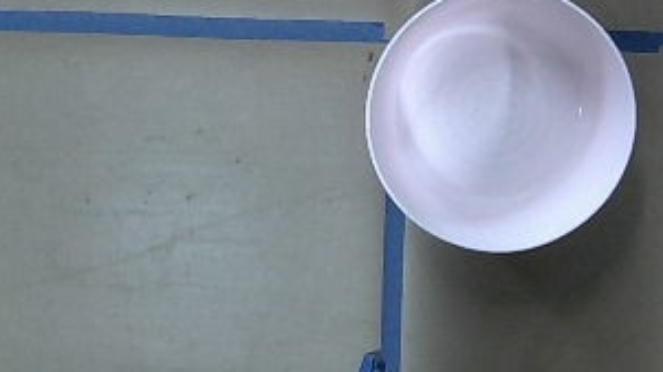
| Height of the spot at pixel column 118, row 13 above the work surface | 0.0in. |
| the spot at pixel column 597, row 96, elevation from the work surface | 1.0in. |
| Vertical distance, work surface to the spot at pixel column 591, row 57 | 1.2in. |
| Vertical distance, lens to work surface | 19.3in. |
